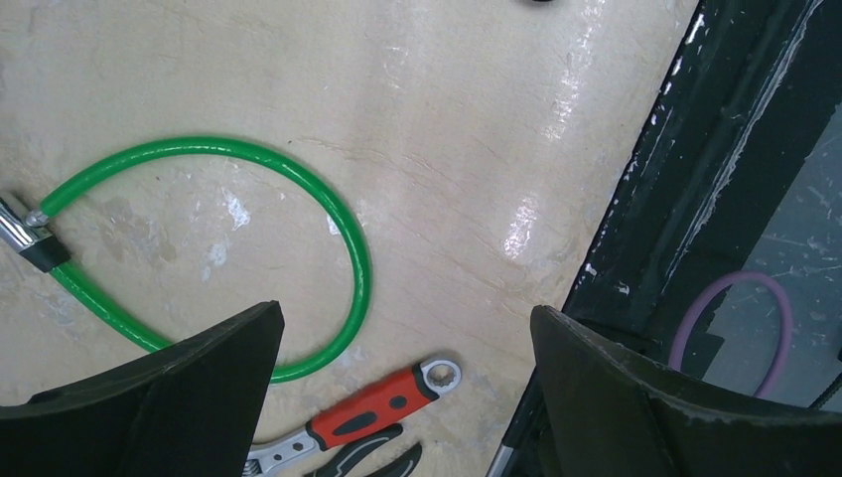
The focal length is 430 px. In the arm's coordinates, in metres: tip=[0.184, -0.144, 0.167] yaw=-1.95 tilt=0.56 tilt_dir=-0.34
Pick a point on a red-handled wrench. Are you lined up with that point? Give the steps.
Red-handled wrench: pixel (395, 397)
Going straight down, the gripper lands at: (418, 213)
Error right in the image: about -0.016 m
Error up in the image: about -0.143 m
Image right, in the arm's axes = (cos(yaw), sin(yaw)) = (cos(-1.95), sin(-1.95)) = (-0.370, -0.929)
Image up, in the arm's axes = (-sin(yaw), cos(yaw)) = (0.929, -0.370)
Move = error right * image right + error up * image up = -0.016 * (-0.370, -0.929) + (-0.143) * (0.929, -0.370) = (-0.127, 0.068) m
Target = tip + move = (0.184, -0.144) + (-0.127, 0.068) = (0.057, -0.076) m
Length of the move = sqrt((-0.127)^2 + 0.068^2) = 0.144 m
Lined up (within 0.02 m)? 0.144 >= 0.02, so no
